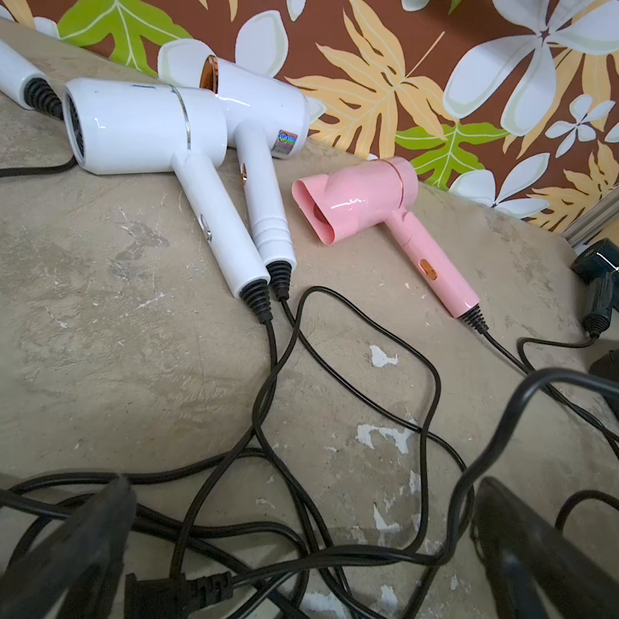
Measured sideways from the fingers, the position of the pink blow dryer at pixel (356, 202) is 0.048 metres to the right.
In the end effector frame, the vertical misalignment between the approach axis and the pink blow dryer at pixel (356, 202) is 0.016 metres up.
The z-distance from the camera to the pink blow dryer at pixel (356, 202) is 0.346 metres.
